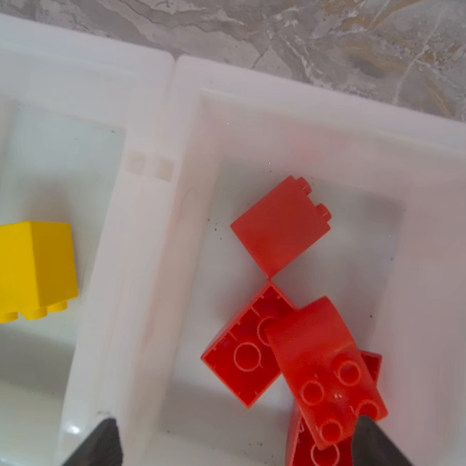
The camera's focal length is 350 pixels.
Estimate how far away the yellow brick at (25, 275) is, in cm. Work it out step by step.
Physical span: about 4.3 cm
Edge pixels: (20, 223), (30, 320)
Apparent span = sqrt((30 - 20)^2 + (320 - 223)^2) = 98 px
Depth = focal length * physical span / apparent span = 350 * 4.3 / 98 = 15.4 cm
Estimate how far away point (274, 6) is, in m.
0.189
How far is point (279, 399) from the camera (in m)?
0.184
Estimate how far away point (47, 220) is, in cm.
19.4
